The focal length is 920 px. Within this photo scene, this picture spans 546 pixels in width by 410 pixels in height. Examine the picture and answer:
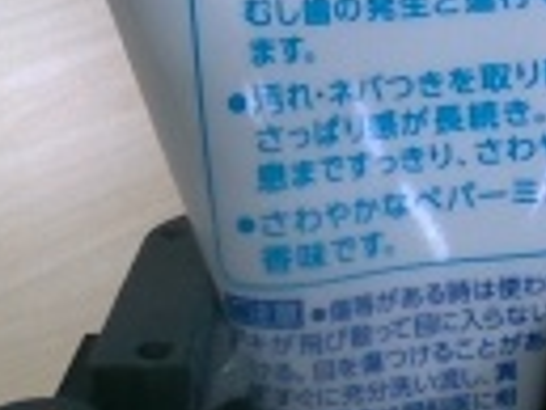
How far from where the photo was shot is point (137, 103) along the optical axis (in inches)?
12.23

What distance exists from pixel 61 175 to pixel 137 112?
38mm

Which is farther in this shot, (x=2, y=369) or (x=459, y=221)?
(x=2, y=369)

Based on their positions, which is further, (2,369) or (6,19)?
(6,19)

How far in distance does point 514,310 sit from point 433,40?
26 mm

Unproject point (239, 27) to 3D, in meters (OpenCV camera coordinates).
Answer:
(-0.003, -0.015, 0.077)

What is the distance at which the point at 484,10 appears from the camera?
0.077 metres

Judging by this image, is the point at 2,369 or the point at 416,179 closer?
the point at 416,179

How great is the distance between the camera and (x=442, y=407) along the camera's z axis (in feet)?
0.277

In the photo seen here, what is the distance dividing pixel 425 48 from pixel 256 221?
21 millimetres

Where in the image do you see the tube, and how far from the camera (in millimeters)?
(395, 99), 78 millimeters

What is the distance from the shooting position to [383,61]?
77 mm

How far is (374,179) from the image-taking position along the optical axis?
0.261 ft

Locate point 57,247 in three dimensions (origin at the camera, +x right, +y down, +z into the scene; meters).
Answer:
(-0.062, 0.012, 0.264)

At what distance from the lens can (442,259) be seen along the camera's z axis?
8.1 cm

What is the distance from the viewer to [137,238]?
0.880 feet

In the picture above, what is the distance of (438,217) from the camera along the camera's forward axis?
0.080m

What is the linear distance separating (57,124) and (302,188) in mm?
234
